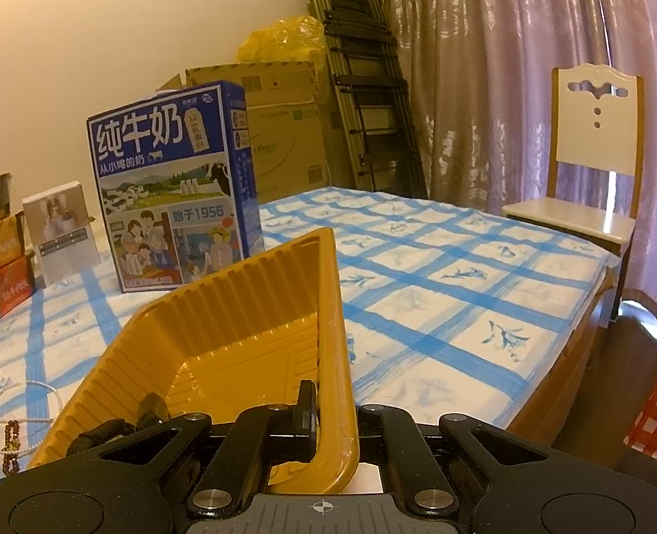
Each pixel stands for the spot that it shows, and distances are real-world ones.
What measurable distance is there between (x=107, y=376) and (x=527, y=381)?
13.00 inches

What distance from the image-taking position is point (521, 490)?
0.051m

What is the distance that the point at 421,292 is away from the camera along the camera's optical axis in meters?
0.449

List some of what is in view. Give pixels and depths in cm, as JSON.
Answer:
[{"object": "chair", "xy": [591, 162], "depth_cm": 109.9}]

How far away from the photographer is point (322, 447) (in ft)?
0.288

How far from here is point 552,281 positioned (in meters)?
0.436

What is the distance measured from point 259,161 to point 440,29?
47.64 inches

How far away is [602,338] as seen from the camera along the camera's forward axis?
1.118 m

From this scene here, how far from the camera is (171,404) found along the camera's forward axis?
0.260 m

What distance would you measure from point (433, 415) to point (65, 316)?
53.3cm

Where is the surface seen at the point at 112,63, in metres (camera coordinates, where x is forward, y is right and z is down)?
(1.065, -0.771, -0.759)

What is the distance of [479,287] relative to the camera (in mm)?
444

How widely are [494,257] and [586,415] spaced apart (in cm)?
69.6

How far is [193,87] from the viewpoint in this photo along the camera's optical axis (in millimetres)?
428

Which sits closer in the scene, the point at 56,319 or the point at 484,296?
the point at 484,296

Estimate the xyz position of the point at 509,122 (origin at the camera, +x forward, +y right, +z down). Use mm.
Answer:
(1394, 764, -629)

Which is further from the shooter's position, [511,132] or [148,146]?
[511,132]

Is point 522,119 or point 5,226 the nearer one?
point 5,226
